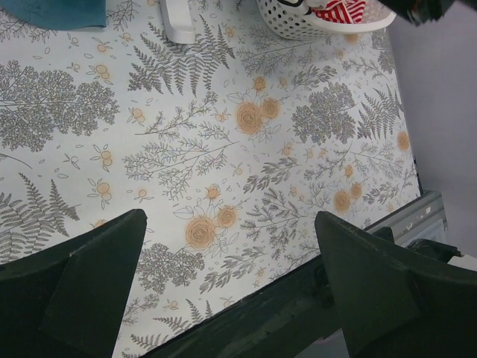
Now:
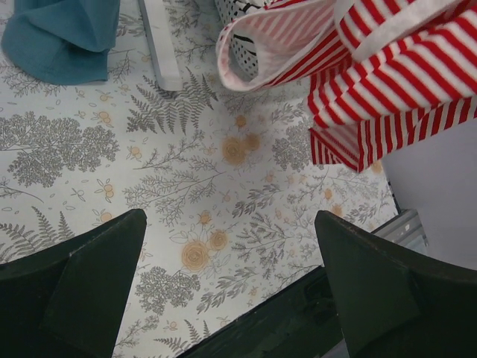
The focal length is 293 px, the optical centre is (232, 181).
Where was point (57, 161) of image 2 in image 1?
[47, 122]
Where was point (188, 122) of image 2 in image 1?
[200, 82]
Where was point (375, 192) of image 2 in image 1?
[399, 171]
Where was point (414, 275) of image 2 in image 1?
on the gripper
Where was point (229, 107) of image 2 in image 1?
[248, 67]
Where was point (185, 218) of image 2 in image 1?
[192, 191]
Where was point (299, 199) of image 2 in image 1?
[317, 175]
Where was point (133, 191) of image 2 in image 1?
[134, 159]
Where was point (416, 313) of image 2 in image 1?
on the gripper
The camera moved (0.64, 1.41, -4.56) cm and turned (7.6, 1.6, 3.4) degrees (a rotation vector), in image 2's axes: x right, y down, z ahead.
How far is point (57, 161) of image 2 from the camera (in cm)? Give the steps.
Match in image 1: (47, 122)
Lens distortion: small
With the camera's turn undone = (47, 122) rotated by (-7.6, -1.6, -3.4) degrees = (36, 172)
Shift in x = 36 − 57 = -21 px
Pixels from centre = 36 − 232 = -196 px
Depth = (focal length × move right − pixels from centre × move ahead) ÷ shift = (293 × 0.64 − (-196) × (-4.56)) ÷ (-21) = (187.52 − 893.76) ÷ (-21) = -706.24 ÷ (-21) = 33.6 cm
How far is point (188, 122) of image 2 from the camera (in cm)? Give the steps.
Match in image 1: (200, 82)
Lens distortion: small
With the camera's turn undone = (200, 82) rotated by (-7.6, -1.6, -3.4) degrees = (188, 126)
Shift in y = 126 − 122 = 4 px, too small to triangulate
Depth ≈ 43.6 cm
